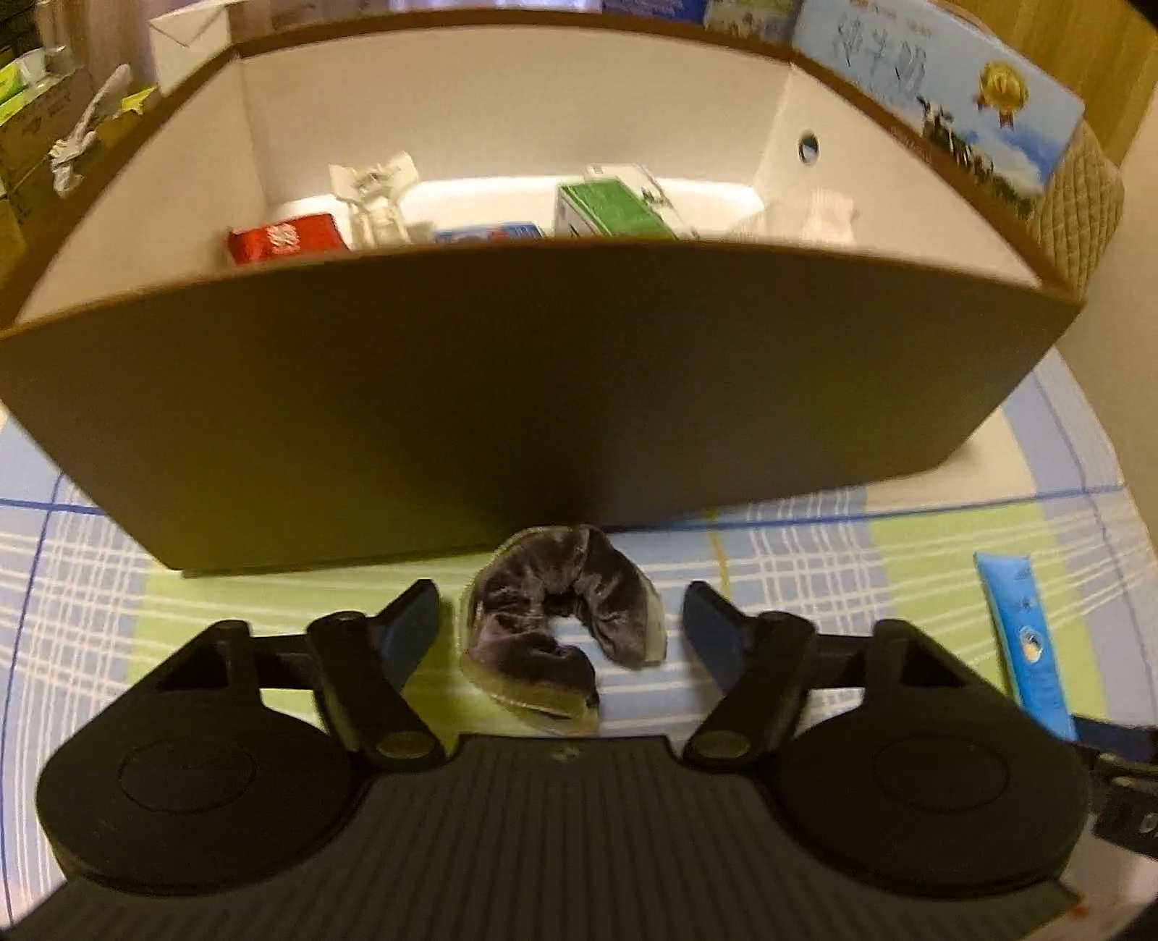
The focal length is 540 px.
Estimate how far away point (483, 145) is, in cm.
28.5
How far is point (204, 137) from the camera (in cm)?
17.6
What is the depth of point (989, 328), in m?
0.126
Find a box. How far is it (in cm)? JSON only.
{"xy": [950, 79], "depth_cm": 28.4}
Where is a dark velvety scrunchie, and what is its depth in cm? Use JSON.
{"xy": [548, 573], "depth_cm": 13.7}
